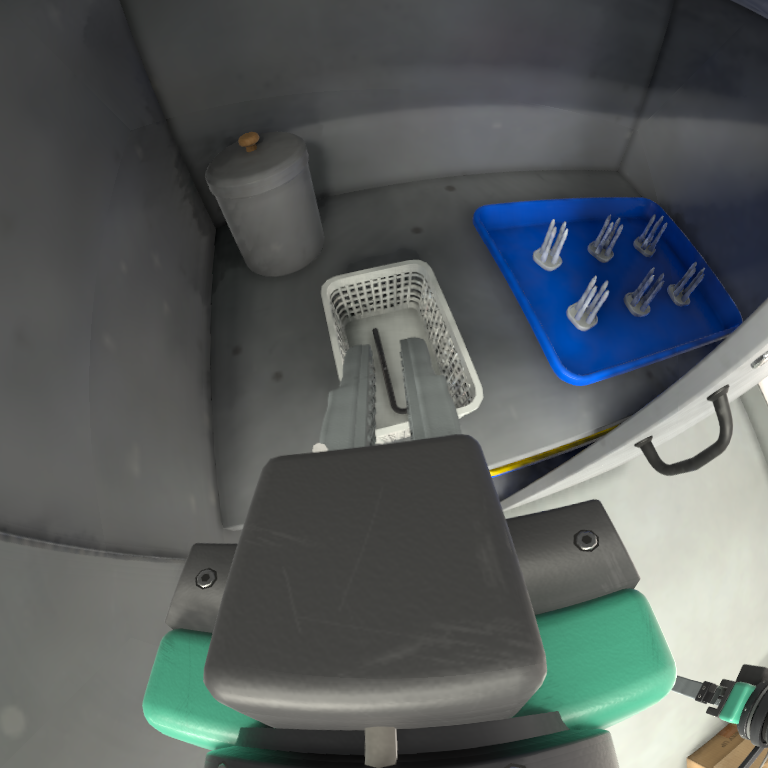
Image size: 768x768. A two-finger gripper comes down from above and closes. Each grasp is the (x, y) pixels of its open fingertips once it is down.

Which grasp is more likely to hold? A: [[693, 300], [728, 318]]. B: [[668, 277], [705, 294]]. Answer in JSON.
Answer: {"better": "B", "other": "slips"}

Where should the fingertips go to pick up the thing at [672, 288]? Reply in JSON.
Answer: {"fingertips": [[675, 273], [699, 296]]}

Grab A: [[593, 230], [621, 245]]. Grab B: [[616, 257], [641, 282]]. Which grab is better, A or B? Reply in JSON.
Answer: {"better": "A", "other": "misses"}

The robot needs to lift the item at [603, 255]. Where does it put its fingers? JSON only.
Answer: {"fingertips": [[592, 230], [621, 248]]}

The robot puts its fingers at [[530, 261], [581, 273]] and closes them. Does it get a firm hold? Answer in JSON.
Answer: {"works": false, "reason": "misses"}

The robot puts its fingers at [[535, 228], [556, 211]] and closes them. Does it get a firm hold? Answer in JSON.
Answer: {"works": false, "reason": "misses"}

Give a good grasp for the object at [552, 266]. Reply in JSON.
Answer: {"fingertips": [[531, 228], [572, 261]]}

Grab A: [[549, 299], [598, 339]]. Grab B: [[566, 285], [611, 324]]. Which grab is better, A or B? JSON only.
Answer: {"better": "B", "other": "misses"}

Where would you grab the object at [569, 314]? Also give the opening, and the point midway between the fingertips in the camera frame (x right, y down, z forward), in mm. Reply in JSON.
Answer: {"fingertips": [[576, 291], [604, 315]], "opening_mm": 39, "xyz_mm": [218, -85, 349]}

